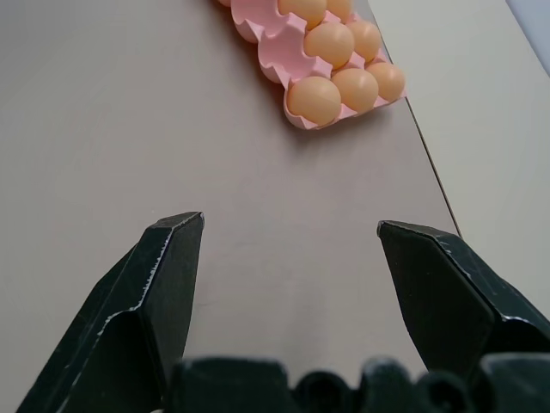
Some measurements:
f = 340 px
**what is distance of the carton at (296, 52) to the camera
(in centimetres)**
27.5 cm

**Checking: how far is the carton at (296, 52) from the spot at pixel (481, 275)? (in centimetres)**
25.4 cm

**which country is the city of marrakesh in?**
marrakesh is in morocco.

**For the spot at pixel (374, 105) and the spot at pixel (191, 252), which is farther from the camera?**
the spot at pixel (374, 105)

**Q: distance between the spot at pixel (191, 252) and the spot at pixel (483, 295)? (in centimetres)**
6.5 cm

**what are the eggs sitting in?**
a pink egg tray

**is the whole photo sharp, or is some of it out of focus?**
the gripper parts along the very bottom edge look blurry, while things further away are clearer.

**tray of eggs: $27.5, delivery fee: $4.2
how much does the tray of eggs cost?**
$27.5

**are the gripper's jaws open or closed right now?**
open

